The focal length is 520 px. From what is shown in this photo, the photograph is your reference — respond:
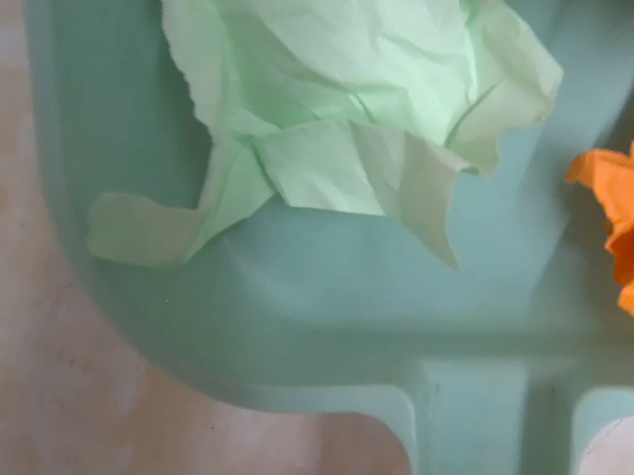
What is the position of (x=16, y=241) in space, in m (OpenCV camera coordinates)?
(-0.069, 0.002, 0.158)

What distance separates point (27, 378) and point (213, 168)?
94 millimetres

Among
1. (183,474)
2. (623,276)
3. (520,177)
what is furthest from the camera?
(183,474)

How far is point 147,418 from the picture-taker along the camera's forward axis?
15.1 centimetres

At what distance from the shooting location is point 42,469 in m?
0.164

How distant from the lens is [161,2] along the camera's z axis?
0.109m

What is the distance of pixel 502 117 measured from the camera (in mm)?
88

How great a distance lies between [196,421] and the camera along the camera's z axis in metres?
0.146

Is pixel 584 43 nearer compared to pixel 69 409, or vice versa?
pixel 584 43

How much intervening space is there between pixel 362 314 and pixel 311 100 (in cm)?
3.8

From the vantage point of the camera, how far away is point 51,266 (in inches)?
6.12

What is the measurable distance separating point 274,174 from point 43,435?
10.5 cm

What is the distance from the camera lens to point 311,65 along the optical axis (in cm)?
9.1

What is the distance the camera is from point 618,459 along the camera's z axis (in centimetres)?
10.7

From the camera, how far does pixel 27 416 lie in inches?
6.43

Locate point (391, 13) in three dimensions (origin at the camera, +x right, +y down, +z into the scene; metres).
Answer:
(0.013, -0.033, 0.087)

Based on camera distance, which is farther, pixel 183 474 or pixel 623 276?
pixel 183 474

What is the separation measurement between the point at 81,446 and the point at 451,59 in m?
0.135

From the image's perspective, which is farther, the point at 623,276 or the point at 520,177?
the point at 520,177

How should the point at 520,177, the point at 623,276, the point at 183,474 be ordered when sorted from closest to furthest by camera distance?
the point at 623,276, the point at 520,177, the point at 183,474

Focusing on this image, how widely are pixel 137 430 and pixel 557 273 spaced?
0.380ft

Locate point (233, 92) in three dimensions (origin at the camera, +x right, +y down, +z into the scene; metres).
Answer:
(-0.012, -0.023, 0.102)
